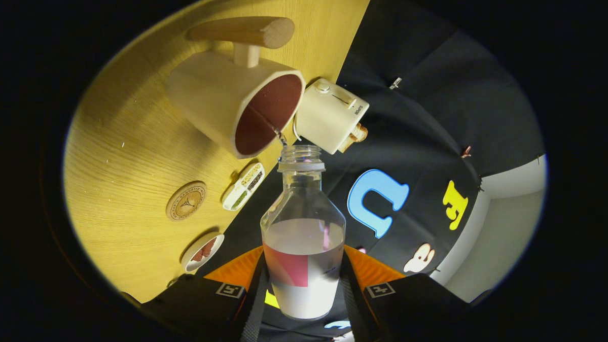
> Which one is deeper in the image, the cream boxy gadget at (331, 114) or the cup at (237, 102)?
The more distant is the cream boxy gadget.
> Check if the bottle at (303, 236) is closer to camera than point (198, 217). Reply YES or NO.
YES
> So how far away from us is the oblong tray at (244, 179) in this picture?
38.2cm or so.
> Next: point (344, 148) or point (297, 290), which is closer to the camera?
That's point (297, 290).
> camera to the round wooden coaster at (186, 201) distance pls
Somewhere near 21.2cm.
